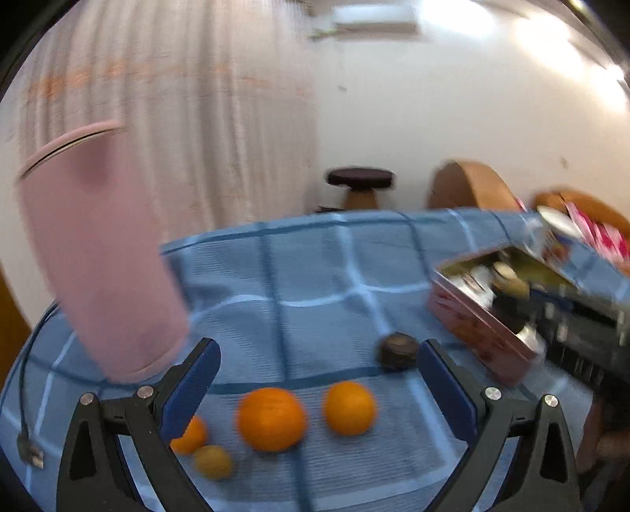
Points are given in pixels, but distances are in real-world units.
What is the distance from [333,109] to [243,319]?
100.44 inches

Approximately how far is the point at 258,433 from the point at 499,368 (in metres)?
0.206

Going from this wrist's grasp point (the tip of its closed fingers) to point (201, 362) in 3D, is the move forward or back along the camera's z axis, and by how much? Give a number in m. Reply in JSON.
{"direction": "back", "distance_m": 0.042}

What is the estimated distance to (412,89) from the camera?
1.722 m

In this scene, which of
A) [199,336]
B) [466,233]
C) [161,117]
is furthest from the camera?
[161,117]

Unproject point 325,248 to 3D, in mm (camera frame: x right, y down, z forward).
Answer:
(11, -29, 308)

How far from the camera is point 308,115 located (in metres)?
2.011

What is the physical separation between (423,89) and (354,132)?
0.881 m

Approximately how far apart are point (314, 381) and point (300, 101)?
2.303 meters

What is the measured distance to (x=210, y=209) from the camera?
1202 mm

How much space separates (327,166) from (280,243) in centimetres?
244.8

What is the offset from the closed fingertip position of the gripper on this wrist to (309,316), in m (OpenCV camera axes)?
(-0.008, 0.012, 0.121)

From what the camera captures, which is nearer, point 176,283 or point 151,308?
point 151,308

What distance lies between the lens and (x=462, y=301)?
202 mm

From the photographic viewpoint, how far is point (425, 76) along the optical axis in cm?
158.9

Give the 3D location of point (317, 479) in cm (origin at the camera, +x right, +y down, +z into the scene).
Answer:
(0.0, 13.4, 11.3)

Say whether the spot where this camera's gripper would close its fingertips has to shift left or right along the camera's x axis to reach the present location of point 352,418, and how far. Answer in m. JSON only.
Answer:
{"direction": "right", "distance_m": 0.023}

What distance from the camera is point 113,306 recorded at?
0.145 m

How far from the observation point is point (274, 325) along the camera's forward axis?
0.228m

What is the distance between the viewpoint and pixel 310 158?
7.336 feet

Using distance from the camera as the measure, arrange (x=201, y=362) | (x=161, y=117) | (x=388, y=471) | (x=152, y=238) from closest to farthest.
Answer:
(x=201, y=362)
(x=388, y=471)
(x=152, y=238)
(x=161, y=117)

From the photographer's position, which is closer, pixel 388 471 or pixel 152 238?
pixel 388 471

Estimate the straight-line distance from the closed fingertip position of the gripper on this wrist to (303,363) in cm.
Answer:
8.3

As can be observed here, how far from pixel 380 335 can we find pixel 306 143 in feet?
7.496

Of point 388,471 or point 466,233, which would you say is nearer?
point 388,471

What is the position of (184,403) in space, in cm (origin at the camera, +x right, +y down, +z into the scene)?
(-4.8, 4.8, 6.8)

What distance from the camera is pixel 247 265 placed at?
29.2 cm
